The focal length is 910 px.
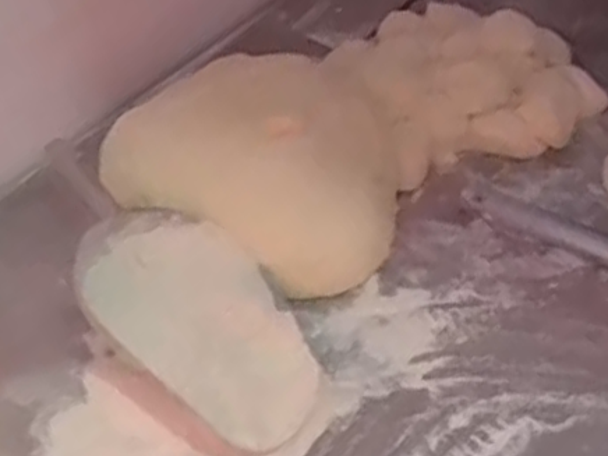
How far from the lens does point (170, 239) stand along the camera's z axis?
27.86 inches

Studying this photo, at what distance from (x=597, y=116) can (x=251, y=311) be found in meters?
0.45

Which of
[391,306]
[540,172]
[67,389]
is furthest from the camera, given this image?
[540,172]

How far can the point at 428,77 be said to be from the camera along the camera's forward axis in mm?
884

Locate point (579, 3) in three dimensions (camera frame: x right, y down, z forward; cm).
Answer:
(32.7, -26.6, 107.6)

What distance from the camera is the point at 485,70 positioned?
0.88 metres

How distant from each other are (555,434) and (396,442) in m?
0.11

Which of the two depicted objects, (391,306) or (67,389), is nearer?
(67,389)

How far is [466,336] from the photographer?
702 mm

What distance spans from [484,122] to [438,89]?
0.176 ft

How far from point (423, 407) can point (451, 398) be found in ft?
0.07

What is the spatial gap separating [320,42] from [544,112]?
0.26 m

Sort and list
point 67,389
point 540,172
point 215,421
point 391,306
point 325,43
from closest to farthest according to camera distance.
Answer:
point 215,421 < point 67,389 < point 391,306 < point 540,172 < point 325,43

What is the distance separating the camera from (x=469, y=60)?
90.2cm

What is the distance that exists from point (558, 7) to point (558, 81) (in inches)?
11.12

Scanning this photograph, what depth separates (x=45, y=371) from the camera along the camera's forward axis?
66.7 cm

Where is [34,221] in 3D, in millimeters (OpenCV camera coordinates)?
(-233, -6, 789)

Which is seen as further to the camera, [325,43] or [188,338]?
[325,43]

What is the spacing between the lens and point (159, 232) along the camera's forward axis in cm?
71.0

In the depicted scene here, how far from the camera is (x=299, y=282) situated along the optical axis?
0.71 metres

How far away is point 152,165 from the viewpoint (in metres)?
0.76

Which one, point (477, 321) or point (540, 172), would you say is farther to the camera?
point (540, 172)

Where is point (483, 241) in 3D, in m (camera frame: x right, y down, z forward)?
(0.157, 0.012, 0.788)
